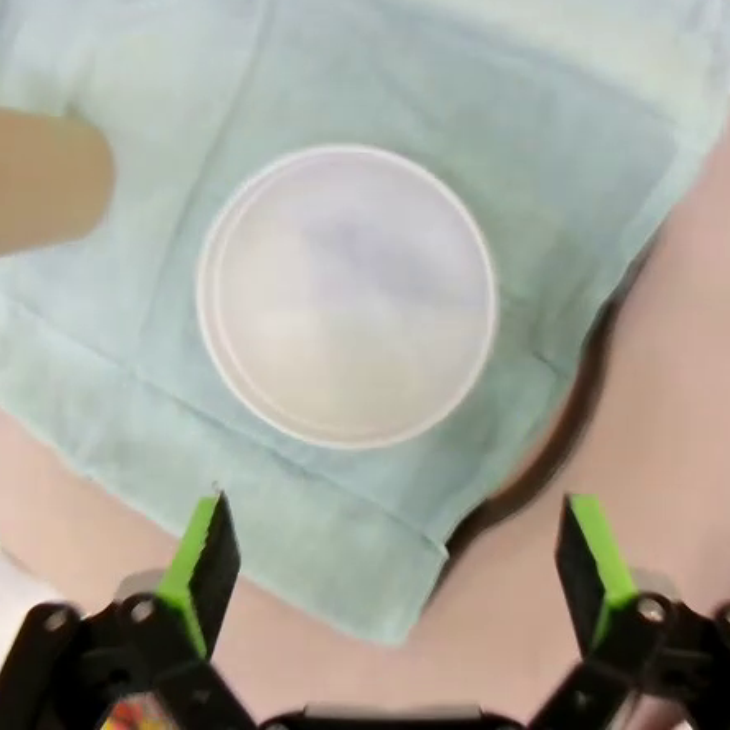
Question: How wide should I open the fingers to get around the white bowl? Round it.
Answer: 12 cm

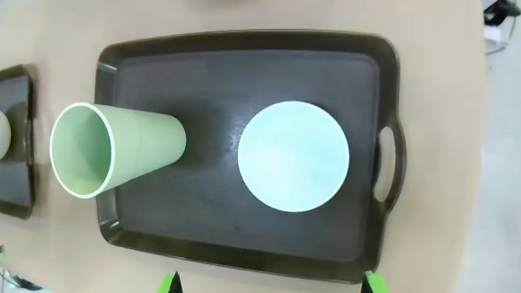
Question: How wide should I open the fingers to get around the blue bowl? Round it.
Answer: 11 cm

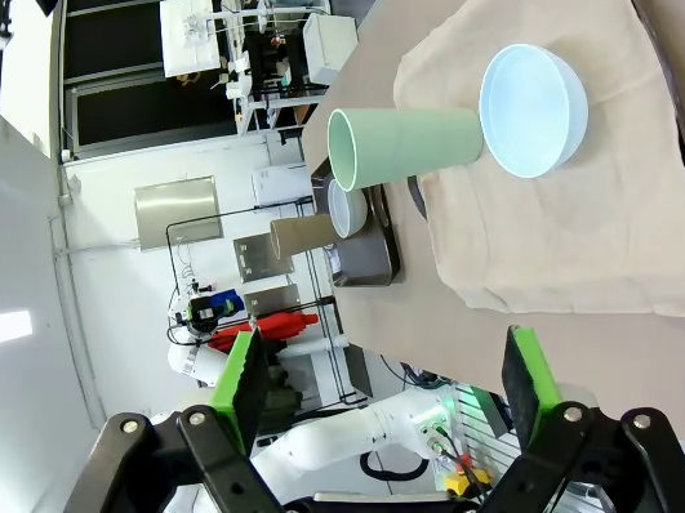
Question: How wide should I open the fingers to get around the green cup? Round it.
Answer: 7 cm

